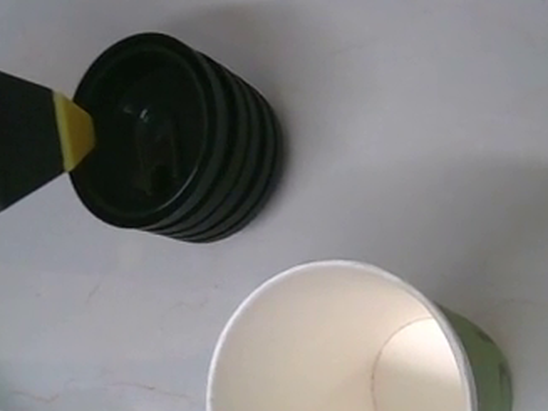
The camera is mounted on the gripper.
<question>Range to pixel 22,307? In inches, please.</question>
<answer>About 17.3 in.</answer>
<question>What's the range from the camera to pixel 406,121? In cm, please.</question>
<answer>Approximately 31.4 cm.</answer>
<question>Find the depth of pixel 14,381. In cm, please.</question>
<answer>Pixel 14,381 sits about 43.1 cm away.</answer>
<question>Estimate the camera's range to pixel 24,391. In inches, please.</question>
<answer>I'd estimate 16.7 in.</answer>
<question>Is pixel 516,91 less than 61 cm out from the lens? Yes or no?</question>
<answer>Yes.</answer>
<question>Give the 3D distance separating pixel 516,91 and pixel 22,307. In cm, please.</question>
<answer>About 33.5 cm.</answer>
